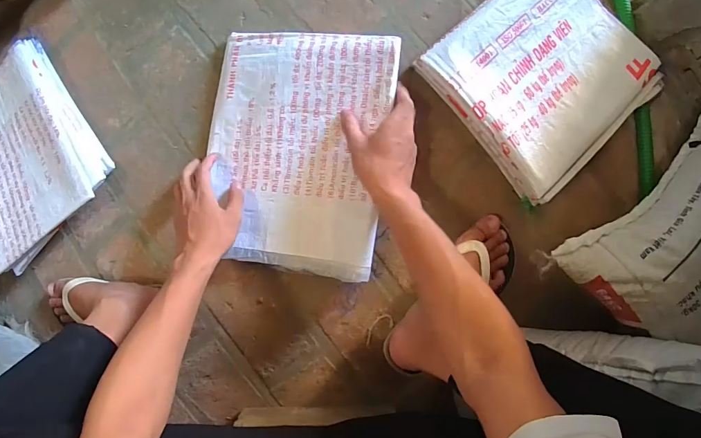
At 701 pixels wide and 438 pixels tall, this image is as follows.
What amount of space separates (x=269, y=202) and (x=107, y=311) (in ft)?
0.908

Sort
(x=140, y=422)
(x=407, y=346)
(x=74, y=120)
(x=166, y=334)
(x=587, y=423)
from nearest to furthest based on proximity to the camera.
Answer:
(x=587, y=423) → (x=140, y=422) → (x=166, y=334) → (x=407, y=346) → (x=74, y=120)

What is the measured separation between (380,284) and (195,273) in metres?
0.275

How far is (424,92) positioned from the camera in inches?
24.22

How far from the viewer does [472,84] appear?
549 mm

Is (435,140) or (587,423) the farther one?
(435,140)

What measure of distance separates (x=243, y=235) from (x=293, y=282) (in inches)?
4.03

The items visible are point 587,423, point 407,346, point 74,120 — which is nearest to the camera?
point 587,423

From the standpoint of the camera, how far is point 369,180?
50.5 centimetres

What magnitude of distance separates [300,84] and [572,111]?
0.401 m

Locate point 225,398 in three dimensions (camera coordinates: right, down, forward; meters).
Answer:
(-0.196, 0.293, 0.626)

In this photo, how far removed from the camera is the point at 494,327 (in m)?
0.353

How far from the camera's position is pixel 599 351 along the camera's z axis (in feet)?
1.415

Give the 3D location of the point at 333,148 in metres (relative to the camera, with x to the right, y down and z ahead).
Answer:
(-0.023, -0.097, 0.580)

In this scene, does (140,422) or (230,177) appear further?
(230,177)

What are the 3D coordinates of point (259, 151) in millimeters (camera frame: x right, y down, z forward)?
(-128, -97, 591)

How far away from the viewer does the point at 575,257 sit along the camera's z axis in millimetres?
472

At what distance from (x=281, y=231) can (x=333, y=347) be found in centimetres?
19.4

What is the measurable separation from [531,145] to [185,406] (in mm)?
682

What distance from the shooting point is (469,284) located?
1.277 feet

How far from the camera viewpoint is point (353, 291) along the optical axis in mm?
624

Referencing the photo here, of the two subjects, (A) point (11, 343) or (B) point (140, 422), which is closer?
(B) point (140, 422)

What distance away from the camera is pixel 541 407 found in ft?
0.929
